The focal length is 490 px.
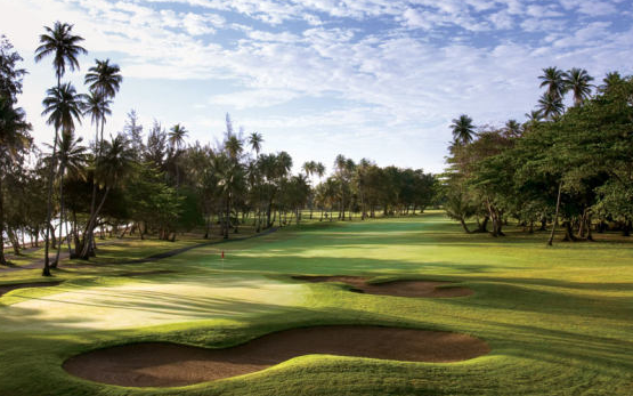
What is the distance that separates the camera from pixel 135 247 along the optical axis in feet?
202

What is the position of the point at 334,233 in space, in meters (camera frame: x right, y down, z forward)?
(2.42, 5.32, 80.40)

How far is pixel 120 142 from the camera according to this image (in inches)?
1804

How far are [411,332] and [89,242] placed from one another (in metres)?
45.0

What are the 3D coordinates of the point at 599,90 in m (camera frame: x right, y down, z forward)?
(22.93, -9.02, 42.49)

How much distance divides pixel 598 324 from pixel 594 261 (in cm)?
2258

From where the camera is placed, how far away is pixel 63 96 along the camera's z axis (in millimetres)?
39656

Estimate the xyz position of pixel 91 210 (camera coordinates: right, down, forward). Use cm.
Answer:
(-2404, 132, 5064)

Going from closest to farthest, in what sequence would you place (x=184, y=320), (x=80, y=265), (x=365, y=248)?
(x=184, y=320) < (x=80, y=265) < (x=365, y=248)

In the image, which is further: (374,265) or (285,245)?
(285,245)

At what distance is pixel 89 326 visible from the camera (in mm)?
15444

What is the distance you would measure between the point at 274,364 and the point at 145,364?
3.14 metres

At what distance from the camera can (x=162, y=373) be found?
38.0 ft

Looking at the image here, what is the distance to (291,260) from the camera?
40.3m

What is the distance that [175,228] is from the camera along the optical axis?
2724 inches

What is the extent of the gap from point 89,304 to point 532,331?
1615 centimetres

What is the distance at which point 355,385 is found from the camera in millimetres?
10097

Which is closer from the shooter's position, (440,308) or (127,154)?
(440,308)

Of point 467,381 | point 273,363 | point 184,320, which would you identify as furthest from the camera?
point 184,320

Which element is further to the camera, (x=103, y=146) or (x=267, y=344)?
(x=103, y=146)

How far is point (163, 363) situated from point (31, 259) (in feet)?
151

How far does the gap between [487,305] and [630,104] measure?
27444mm

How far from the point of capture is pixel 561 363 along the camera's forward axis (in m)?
12.1
